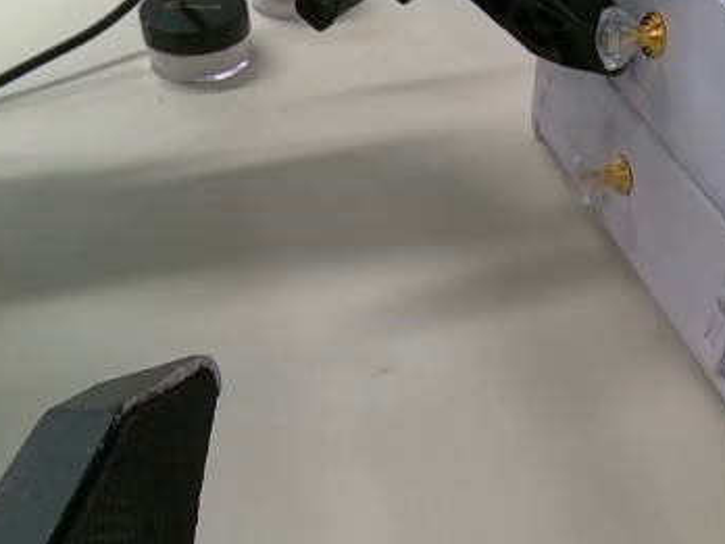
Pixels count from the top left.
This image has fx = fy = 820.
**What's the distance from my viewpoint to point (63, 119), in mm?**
382

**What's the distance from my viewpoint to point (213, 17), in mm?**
396

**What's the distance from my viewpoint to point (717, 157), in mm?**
219

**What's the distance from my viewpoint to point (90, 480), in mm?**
68

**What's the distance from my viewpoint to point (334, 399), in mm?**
260

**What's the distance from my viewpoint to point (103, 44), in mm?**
430

